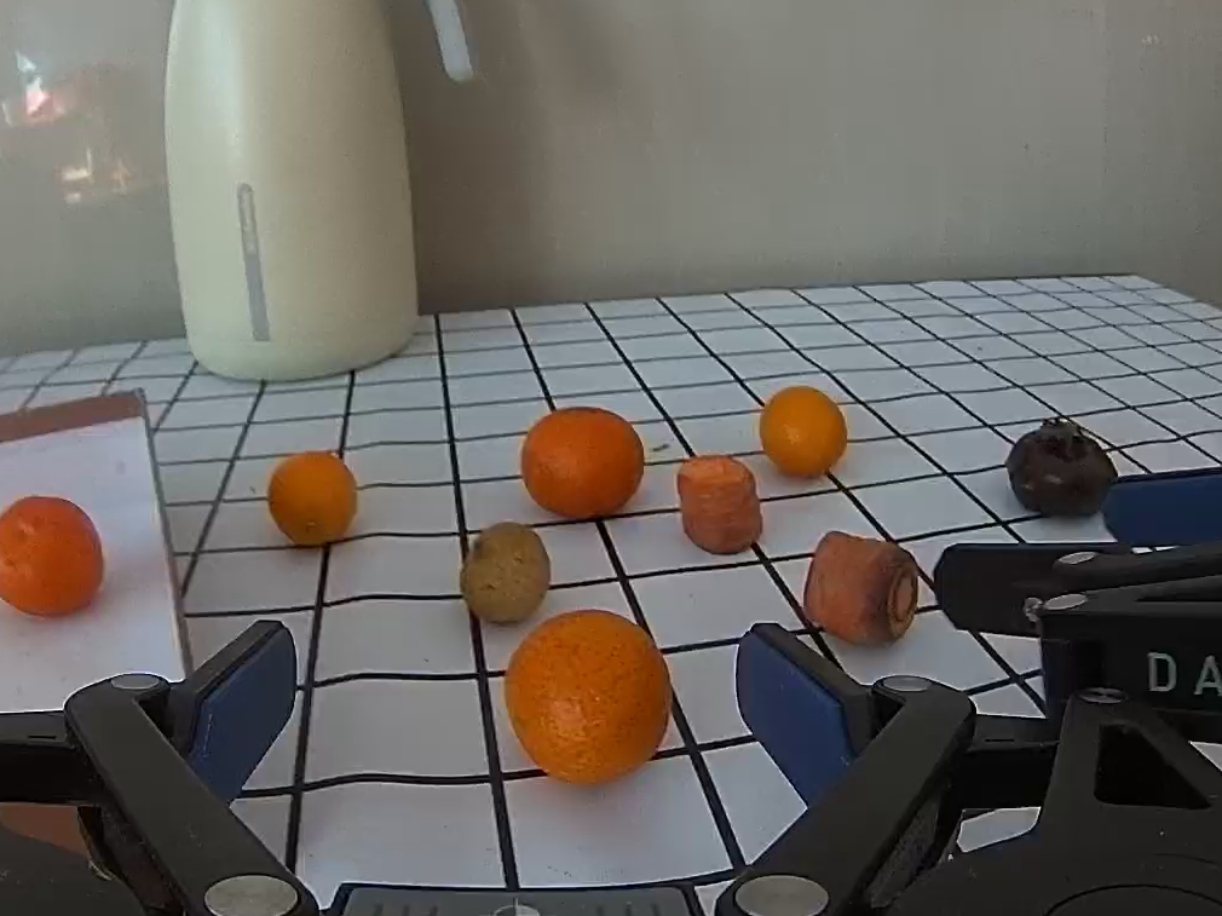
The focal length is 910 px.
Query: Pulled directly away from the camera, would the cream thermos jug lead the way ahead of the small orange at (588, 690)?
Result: yes
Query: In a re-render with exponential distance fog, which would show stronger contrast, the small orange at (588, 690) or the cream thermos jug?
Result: the small orange
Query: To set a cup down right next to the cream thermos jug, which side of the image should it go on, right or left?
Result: left
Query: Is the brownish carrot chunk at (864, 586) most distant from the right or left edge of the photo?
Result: left
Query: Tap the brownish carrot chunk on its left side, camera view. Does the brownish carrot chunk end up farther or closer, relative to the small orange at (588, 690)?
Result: farther
